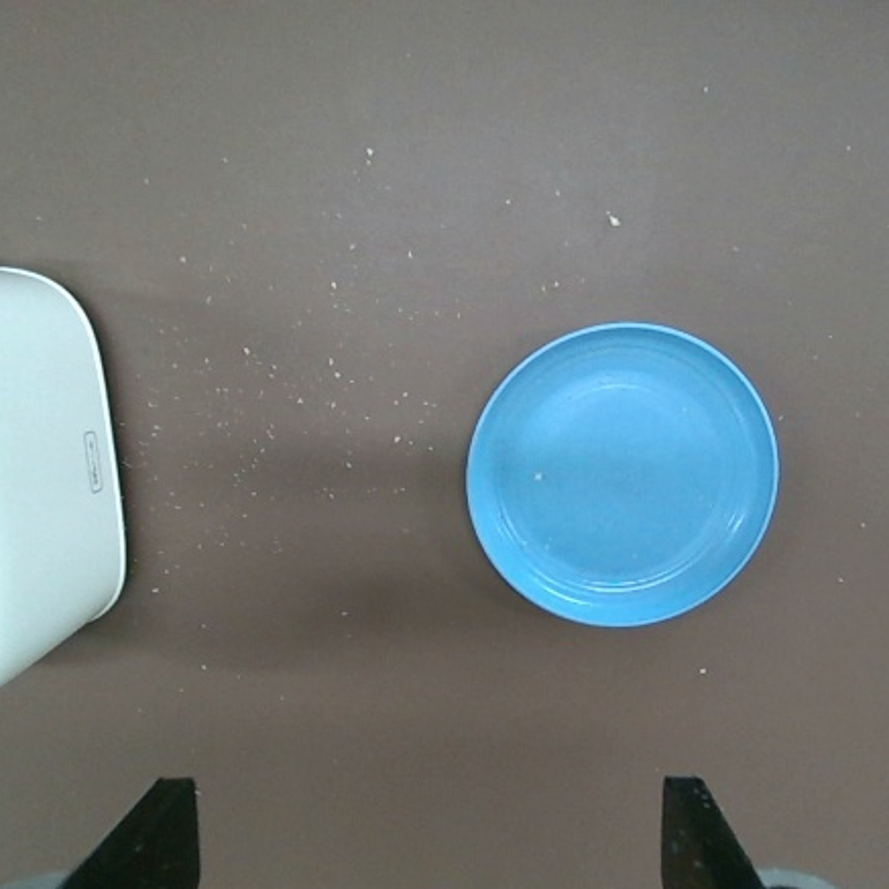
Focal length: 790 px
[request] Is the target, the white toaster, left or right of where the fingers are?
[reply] My answer: left.
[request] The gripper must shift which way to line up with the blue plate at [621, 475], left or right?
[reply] Right, as far as I can tell.
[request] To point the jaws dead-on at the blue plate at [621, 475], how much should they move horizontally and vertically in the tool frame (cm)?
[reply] Move the gripper 10.1 cm to the right and 4.5 cm up.
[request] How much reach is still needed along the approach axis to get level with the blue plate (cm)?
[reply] About 36.0 cm, forward only.
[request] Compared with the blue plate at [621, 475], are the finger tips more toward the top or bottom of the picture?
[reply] The finger tips are nearer the bottom of the picture than the blue plate at [621, 475].
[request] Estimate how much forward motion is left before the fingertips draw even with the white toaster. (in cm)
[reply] Looks like 23.2 cm.
